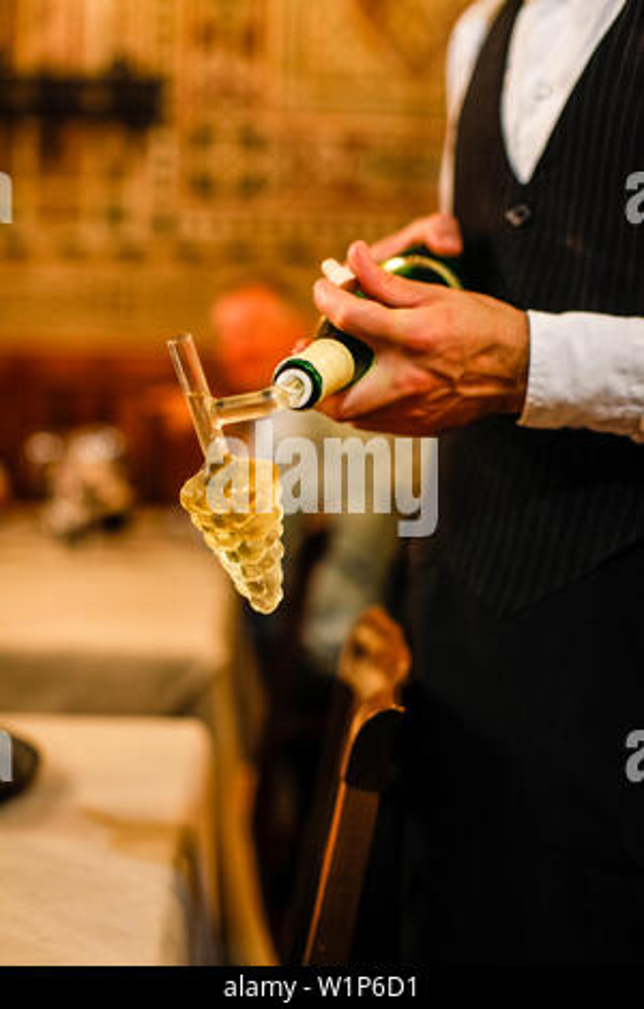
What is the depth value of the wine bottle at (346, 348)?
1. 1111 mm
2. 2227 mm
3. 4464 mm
1
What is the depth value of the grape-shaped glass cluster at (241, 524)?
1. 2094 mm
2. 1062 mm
2
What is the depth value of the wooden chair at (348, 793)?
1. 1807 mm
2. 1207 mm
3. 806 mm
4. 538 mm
2
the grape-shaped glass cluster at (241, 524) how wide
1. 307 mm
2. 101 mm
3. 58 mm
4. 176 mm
3
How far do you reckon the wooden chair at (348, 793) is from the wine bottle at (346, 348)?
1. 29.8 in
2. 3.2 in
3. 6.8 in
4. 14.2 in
4
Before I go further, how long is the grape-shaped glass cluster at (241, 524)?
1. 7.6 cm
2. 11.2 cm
2
